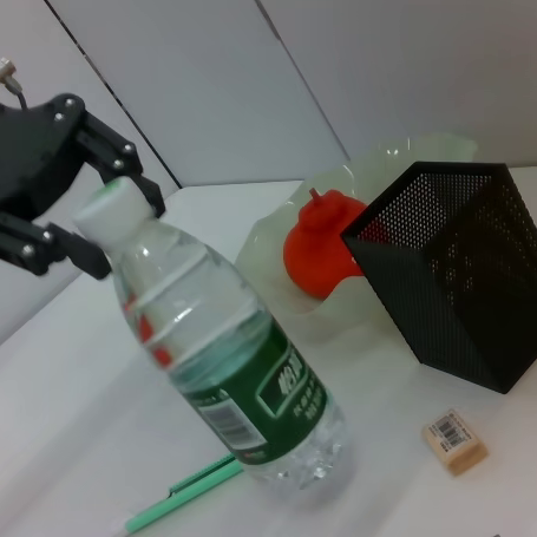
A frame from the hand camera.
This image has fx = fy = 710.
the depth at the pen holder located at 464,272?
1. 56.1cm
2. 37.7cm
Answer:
2
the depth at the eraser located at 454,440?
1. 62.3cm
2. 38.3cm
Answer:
2
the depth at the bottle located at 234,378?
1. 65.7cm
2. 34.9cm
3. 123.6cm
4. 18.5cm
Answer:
2
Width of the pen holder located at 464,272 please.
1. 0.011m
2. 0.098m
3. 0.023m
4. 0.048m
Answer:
2
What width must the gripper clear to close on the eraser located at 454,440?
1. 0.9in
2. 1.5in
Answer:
1
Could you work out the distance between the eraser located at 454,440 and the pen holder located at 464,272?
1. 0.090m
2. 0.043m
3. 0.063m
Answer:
1
